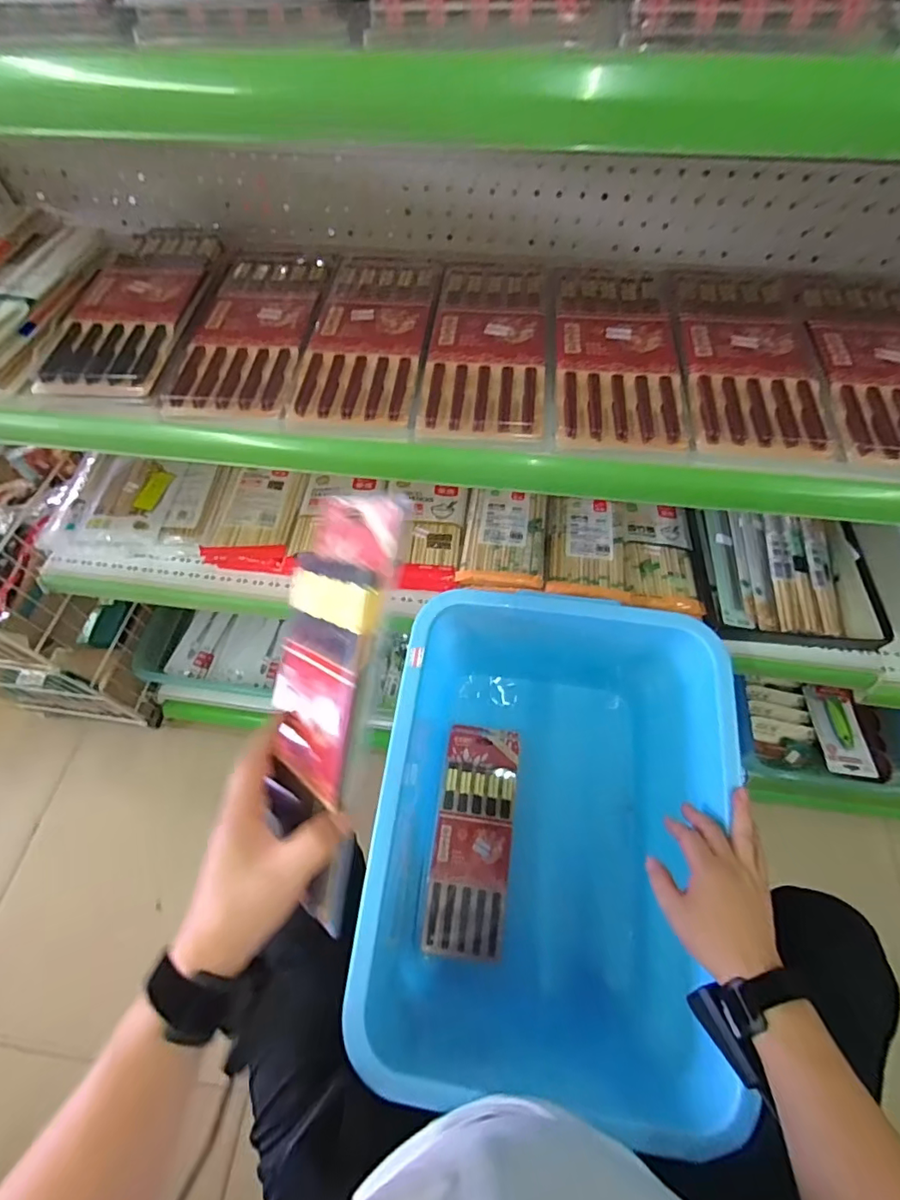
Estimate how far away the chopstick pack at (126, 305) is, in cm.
51.7
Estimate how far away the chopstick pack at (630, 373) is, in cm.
48.8
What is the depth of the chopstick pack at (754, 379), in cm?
48.3
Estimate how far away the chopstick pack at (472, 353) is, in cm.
50.0
